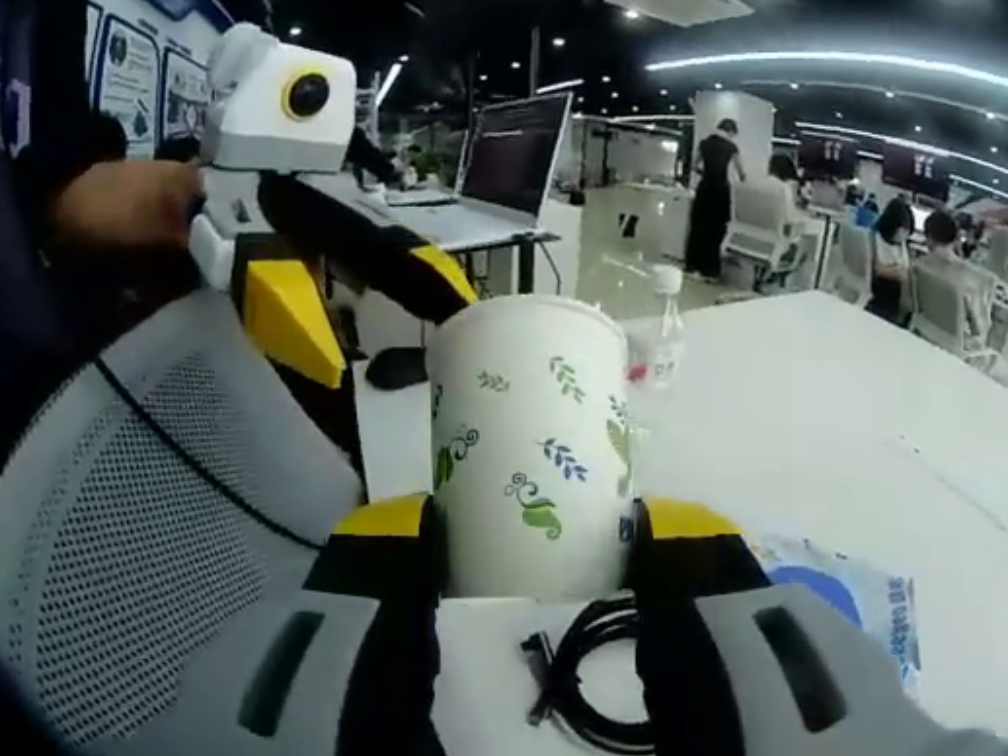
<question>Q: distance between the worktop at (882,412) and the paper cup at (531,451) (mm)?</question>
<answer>627</answer>
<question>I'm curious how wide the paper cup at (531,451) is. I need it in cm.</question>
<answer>5.4</answer>
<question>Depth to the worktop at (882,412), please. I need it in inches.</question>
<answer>17.2</answer>
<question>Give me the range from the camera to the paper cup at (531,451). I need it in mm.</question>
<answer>94</answer>
